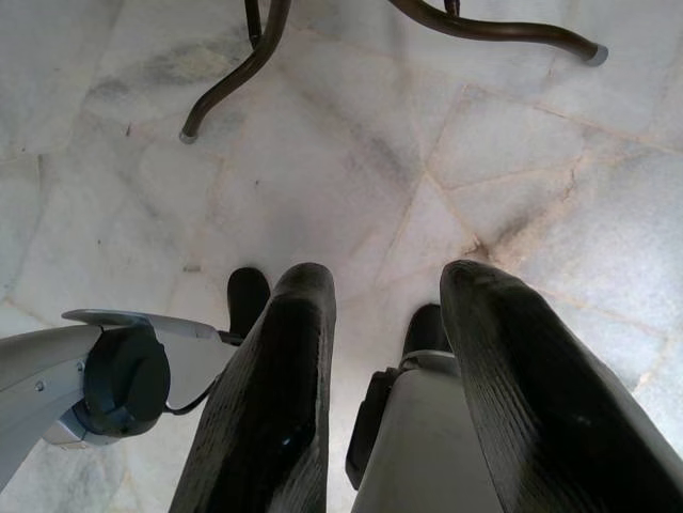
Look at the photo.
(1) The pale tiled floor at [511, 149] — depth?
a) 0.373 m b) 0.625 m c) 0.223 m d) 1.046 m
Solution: b) 0.625 m
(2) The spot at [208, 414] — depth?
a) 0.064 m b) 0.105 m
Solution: a) 0.064 m
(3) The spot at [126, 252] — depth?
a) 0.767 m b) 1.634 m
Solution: a) 0.767 m
